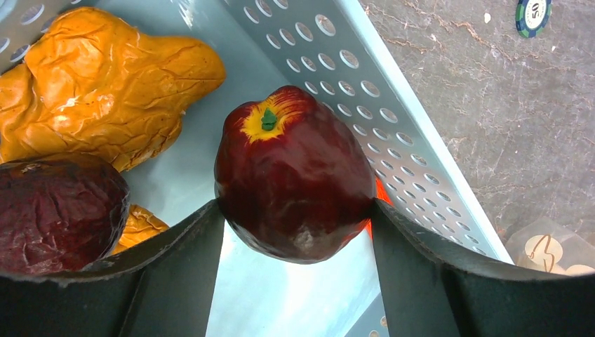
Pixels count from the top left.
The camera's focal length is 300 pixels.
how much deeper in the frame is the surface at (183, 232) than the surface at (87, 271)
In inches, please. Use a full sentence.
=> Along the viewing axis, the surface at (183, 232) lies beyond the surface at (87, 271) by 1.2 inches.
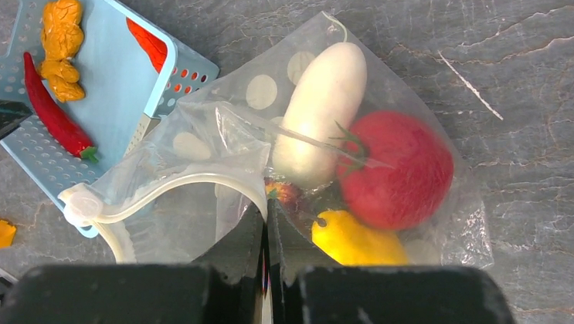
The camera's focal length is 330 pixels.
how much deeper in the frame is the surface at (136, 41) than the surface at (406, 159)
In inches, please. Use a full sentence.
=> Along the viewing axis, the surface at (136, 41) lies beyond the surface at (406, 159) by 6.1 inches.
